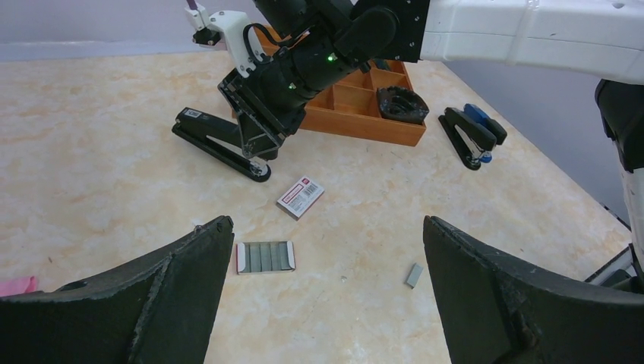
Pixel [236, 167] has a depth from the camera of 48.0 centimeters.
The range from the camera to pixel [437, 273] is 13.0 centimeters.
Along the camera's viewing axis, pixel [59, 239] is 37.0 centimeters out.
